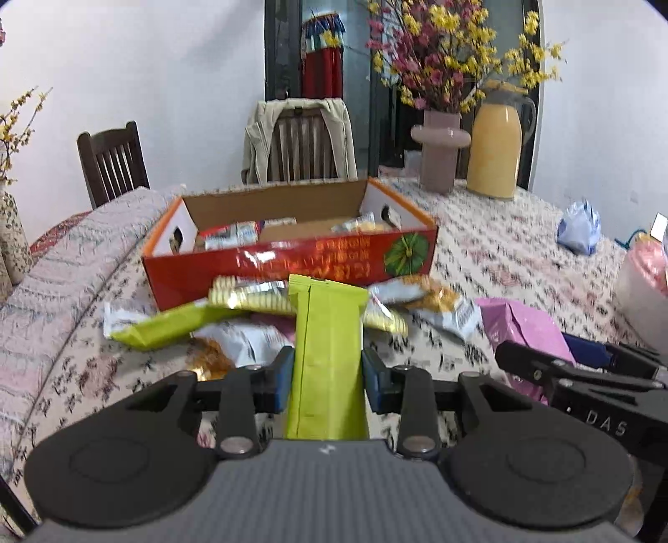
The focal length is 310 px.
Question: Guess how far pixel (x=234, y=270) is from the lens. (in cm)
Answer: 30 centimeters

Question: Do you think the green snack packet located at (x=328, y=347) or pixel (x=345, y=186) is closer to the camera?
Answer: the green snack packet located at (x=328, y=347)

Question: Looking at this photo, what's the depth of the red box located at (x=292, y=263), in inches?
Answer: 12 inches

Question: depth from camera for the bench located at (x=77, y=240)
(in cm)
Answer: 43 centimeters

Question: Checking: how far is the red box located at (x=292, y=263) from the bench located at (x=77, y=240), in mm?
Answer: 447 millimeters

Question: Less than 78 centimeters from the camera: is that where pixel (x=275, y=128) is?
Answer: no

